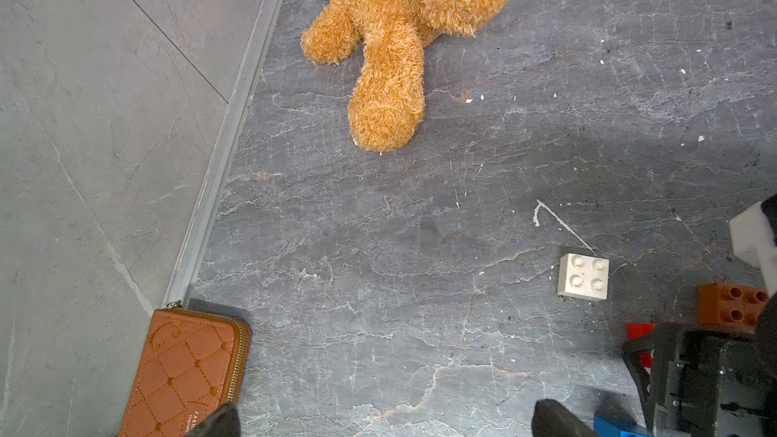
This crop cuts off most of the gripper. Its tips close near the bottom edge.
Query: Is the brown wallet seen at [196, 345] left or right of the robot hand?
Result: left
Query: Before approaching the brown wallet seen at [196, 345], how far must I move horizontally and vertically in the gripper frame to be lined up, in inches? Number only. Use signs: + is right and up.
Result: (-7.2, -4.3)
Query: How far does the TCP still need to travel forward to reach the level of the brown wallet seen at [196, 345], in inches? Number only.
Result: 6.0
